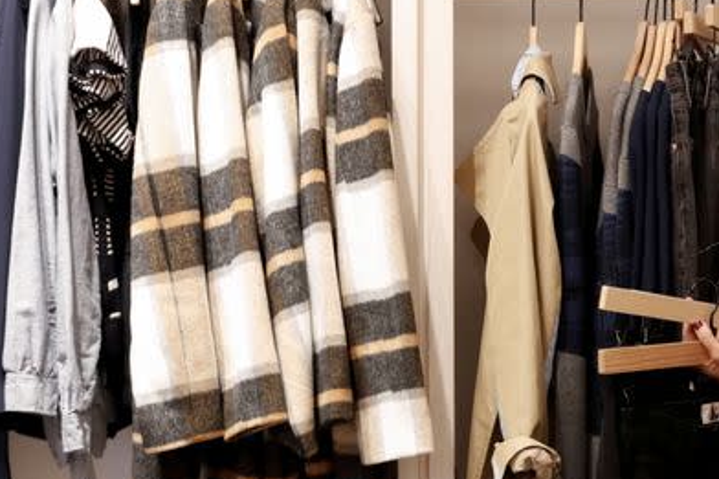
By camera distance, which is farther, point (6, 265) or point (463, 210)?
point (463, 210)

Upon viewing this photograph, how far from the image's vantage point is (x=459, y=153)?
1846 mm

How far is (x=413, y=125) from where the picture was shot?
1414mm

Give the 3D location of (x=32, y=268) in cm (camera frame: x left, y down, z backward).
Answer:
(44, 4, -136)

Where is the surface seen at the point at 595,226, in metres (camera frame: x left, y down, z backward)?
(-0.39, -0.02, -1.54)

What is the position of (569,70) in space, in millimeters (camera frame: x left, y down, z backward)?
(-409, -326, -1847)

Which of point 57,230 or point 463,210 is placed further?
point 463,210

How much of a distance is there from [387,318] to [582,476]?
424 millimetres

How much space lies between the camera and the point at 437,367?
1391mm

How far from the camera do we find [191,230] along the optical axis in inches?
51.6

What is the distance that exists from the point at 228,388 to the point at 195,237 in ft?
0.68

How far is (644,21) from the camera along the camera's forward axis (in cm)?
162

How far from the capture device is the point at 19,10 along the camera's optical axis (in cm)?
146

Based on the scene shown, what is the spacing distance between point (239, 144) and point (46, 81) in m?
0.31

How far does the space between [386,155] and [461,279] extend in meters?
0.56

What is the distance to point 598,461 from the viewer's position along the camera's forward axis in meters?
1.30

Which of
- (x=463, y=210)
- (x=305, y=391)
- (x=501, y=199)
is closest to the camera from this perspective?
(x=305, y=391)

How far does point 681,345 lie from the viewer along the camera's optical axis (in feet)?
4.16

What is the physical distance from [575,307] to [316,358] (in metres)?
0.45

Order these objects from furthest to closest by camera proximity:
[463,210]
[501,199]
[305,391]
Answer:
[463,210] → [501,199] → [305,391]

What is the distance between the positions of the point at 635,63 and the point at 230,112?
0.68m

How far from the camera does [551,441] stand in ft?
4.79
